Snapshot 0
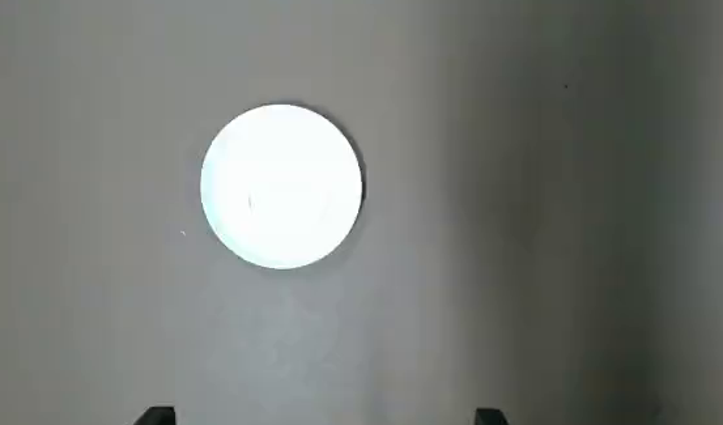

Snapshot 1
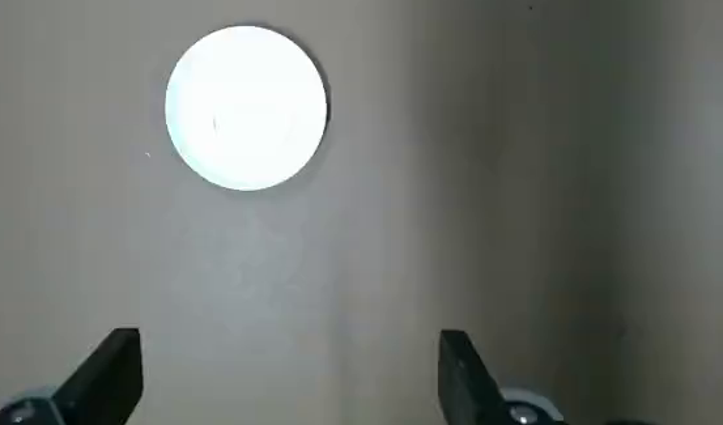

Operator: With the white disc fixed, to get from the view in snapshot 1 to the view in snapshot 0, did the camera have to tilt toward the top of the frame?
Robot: yes
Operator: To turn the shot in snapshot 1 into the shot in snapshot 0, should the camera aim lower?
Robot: no
